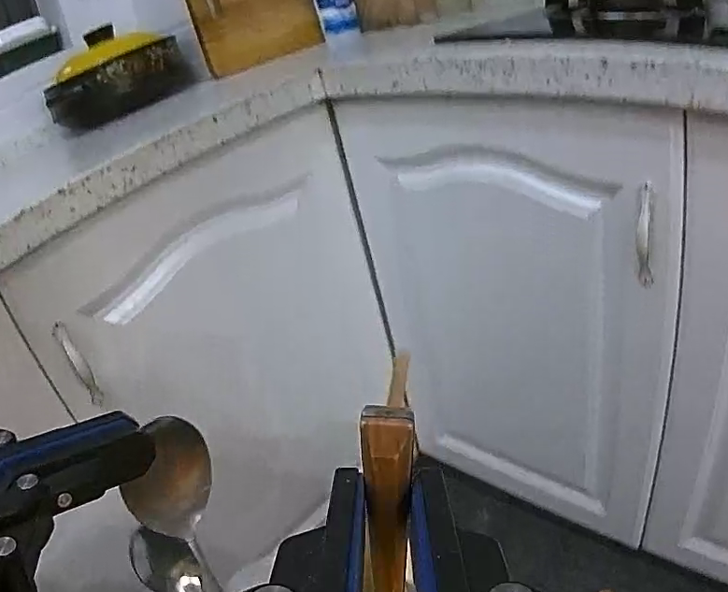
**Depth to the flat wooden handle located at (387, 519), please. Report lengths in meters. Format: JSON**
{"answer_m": 0.115}

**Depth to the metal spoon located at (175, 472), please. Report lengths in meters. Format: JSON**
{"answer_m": 0.199}

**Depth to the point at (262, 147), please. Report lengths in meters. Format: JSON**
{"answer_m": 0.673}

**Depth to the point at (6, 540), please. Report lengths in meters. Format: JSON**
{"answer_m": 0.123}

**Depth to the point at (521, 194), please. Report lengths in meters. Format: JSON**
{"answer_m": 0.604}

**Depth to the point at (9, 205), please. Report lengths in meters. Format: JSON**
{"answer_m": 0.509}

